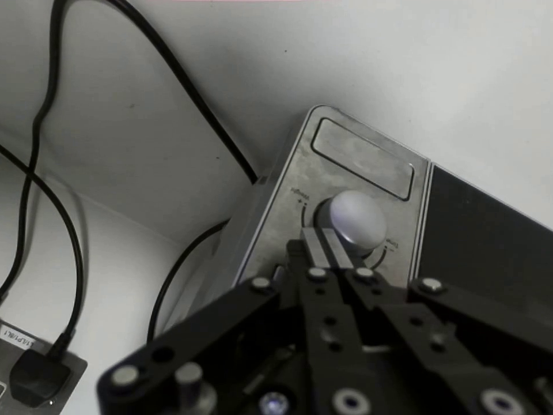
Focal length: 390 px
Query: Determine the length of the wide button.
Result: 6.0 centimeters.
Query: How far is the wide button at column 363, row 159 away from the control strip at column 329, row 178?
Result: 2.8 centimeters.
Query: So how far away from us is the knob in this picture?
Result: 17.9 centimeters.
